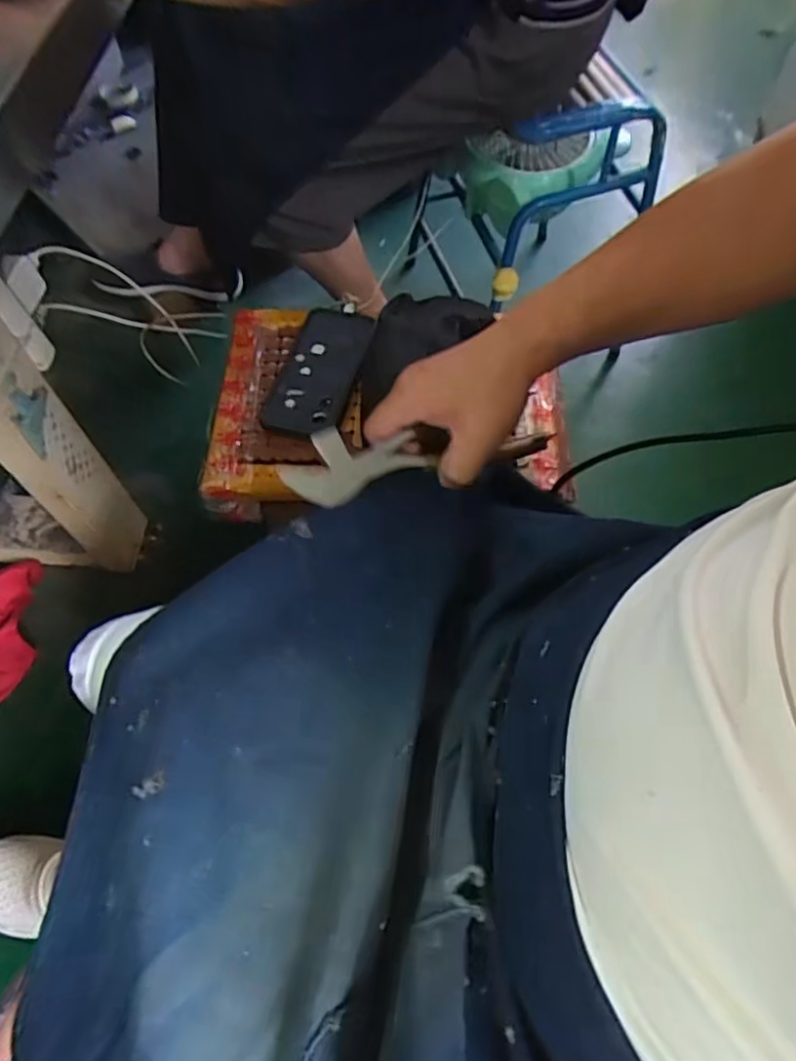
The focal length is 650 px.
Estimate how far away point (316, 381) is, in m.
0.686
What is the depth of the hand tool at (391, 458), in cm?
43.2
